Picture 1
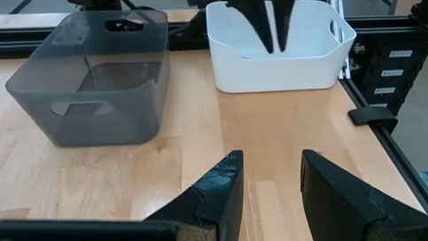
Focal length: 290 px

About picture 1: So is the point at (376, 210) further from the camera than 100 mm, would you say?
no

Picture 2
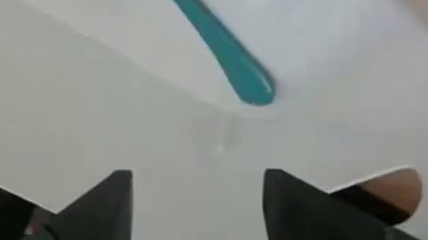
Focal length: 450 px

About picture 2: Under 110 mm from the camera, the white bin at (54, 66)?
no

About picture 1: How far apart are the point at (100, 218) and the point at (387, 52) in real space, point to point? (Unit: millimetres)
537 mm

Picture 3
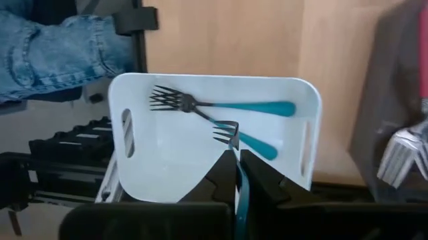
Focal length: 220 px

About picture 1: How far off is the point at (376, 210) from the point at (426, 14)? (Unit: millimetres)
612 mm

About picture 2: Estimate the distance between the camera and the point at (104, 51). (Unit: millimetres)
187 mm

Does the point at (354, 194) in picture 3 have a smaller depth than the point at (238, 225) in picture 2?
no

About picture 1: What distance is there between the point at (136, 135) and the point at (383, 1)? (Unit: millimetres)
3273 mm

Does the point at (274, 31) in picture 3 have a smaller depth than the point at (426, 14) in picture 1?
yes

